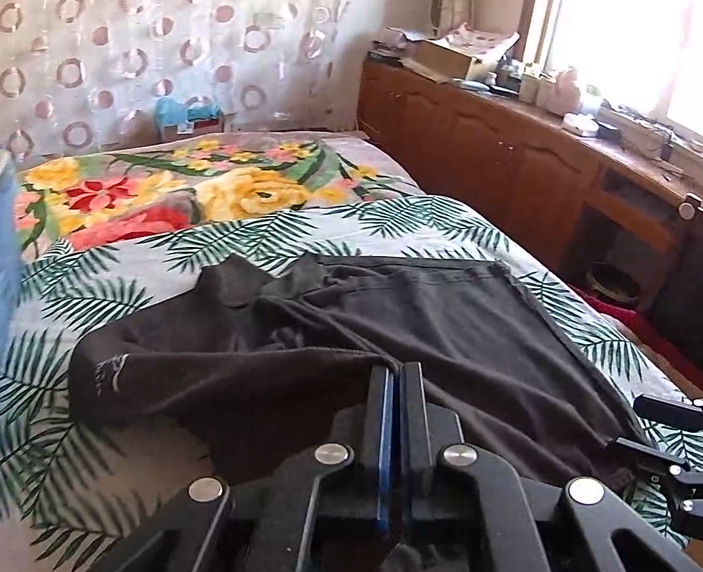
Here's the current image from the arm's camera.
Q: Taking depth into account, what's the distance between the wooden cabinet at x=505, y=150 and the floral blanket at x=157, y=197?
A: It's about 123.9cm.
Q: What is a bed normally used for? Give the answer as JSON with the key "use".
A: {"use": "sleeping and resting"}
Q: Can you tell if the point at x=392, y=94 is closer to the camera than the point at x=492, y=400? (yes/no)
A: no
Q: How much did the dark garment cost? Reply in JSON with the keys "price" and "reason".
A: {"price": null, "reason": "The photo can't show what the garment cost."}
Q: Of the wooden cabinet at x=505, y=150 and the floral blanket at x=157, y=197, which has the smaller depth?
A: That would be the floral blanket.
Q: the point at x=526, y=405 or the point at x=652, y=30 nearer to camera
A: The point at x=526, y=405 is closer.
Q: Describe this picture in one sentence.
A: A black gripper is closed in front of a dark collared garment spread out on a bed with leaf-patterned bedding, in a room with a long wooden cabinet beside a bright window.
